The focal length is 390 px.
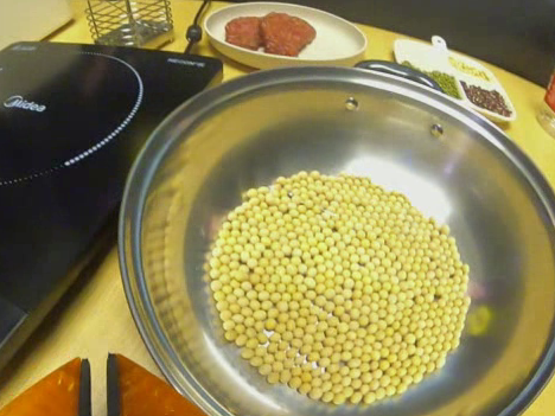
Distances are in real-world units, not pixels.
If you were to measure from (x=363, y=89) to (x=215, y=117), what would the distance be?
0.383 ft

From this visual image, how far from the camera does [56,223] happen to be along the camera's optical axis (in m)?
0.18

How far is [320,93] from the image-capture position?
0.862 feet

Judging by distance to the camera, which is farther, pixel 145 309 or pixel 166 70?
pixel 166 70

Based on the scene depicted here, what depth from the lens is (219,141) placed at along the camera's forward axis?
0.772 ft

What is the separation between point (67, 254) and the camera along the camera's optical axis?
0.17 meters

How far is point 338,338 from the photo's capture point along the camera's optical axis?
20.1 cm

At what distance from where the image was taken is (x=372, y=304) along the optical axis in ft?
0.72

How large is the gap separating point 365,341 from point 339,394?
3.6 cm

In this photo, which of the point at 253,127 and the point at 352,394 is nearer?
the point at 352,394

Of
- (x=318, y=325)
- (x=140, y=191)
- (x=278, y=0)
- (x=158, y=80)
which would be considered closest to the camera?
(x=140, y=191)

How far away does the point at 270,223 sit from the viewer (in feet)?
0.80

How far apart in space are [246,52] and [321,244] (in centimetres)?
25.8

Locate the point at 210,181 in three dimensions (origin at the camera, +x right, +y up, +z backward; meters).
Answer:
(-0.041, 0.018, -0.232)

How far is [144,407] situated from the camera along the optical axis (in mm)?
99

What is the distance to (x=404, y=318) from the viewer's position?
215mm

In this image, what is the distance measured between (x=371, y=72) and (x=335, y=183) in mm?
96

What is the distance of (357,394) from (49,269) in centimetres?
17.8

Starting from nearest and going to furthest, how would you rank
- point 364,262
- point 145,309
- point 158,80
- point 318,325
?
point 145,309 < point 318,325 < point 364,262 < point 158,80

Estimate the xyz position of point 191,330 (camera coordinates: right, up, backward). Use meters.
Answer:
(-0.039, -0.069, -0.181)

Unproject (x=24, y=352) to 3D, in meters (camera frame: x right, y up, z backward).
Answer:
(-0.132, -0.097, -0.166)

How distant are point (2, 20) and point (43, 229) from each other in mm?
390
